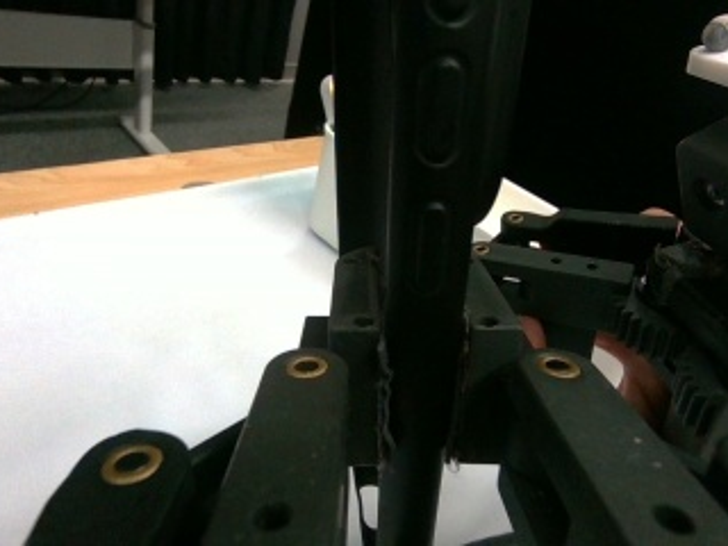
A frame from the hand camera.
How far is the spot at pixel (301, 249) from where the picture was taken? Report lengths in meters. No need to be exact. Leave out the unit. 0.41
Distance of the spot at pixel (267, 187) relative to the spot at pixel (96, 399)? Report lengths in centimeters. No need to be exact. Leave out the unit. 27
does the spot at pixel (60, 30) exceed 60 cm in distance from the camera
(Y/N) Y.
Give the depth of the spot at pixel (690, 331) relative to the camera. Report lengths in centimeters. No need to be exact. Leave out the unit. 13
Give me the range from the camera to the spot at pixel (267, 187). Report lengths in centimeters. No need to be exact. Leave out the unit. 47
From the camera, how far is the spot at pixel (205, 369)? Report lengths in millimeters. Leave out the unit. 285
